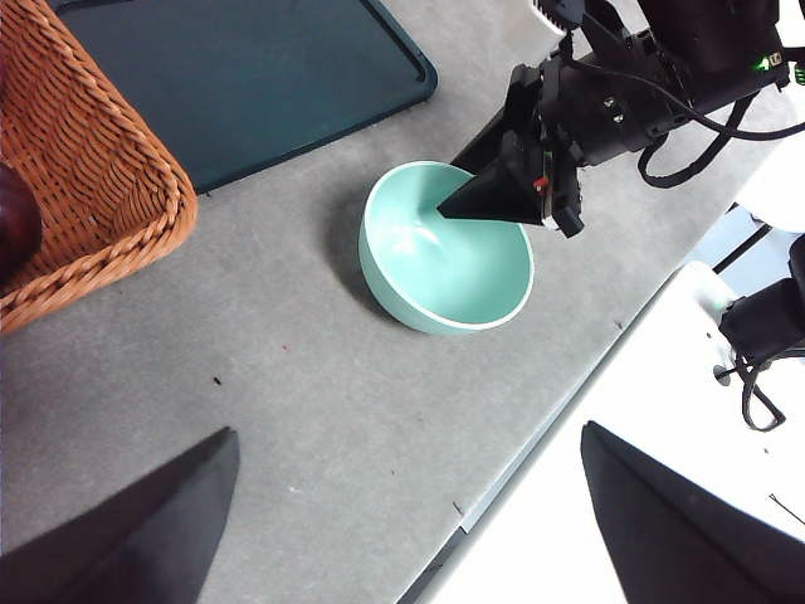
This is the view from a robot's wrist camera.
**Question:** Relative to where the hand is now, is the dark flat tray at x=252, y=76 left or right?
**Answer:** Left!

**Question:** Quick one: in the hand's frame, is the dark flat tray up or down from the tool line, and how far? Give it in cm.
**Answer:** Just 7.9 centimetres up.

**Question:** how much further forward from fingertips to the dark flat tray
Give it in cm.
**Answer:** About 33.9 centimetres along the axis.

